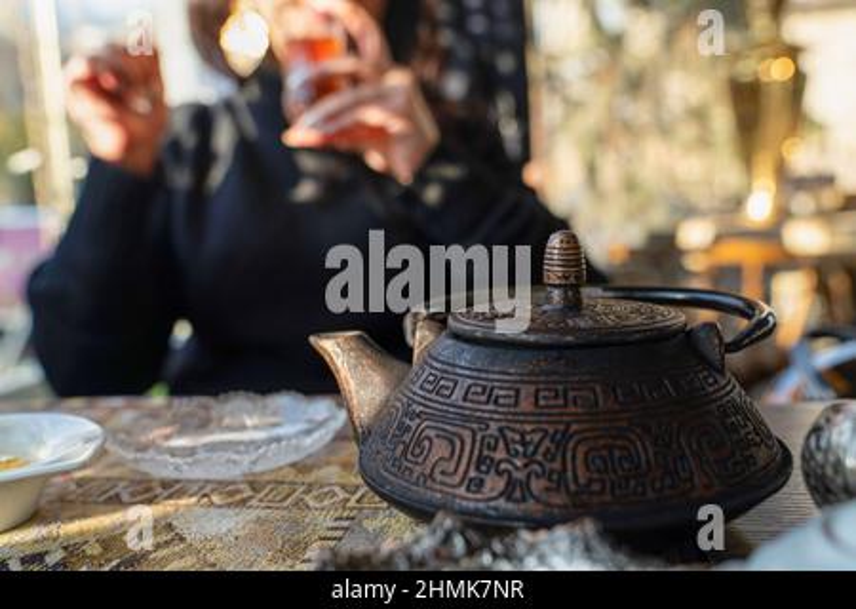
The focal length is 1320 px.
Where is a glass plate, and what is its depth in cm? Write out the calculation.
Location: (225, 434)
Edge pixels: (107, 446), (343, 423)
Apparent span = √((343 - 107)² + (446 - 423)²) = 237 px
Actual span ≈ 12.7 cm
Distance = focal length × actual span / apparent span = 1320 × 12.7 / 237 = 70.7 cm
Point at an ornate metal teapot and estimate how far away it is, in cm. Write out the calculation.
Location: (565, 408)
Edge pixels: (349, 408), (759, 415)
Apparent span = √((759 - 349)² + (415 - 408)²) = 410 px
Actual span ≈ 15.7 cm
Distance = focal length × actual span / apparent span = 1320 × 15.7 / 410 = 50.5 cm
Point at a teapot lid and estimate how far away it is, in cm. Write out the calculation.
Location: (569, 311)
Edge pixels: (453, 313), (683, 314)
Apparent span = √((683 - 453)² + (314 - 313)²) = 230 px
Actual span ≈ 9.2 cm
Distance = focal length × actual span / apparent span = 1320 × 9.2 / 230 = 52.8 cm
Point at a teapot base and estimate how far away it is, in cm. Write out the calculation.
Location: (613, 518)
Edge pixels: (373, 491), (788, 480)
Apparent span = √((788 - 373)² + (491 - 480)²) = 415 px
Actual span ≈ 15.3 cm
Distance = focal length × actual span / apparent span = 1320 × 15.3 / 415 = 48.7 cm
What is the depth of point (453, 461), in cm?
49.9
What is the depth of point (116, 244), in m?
1.006
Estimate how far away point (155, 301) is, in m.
1.052
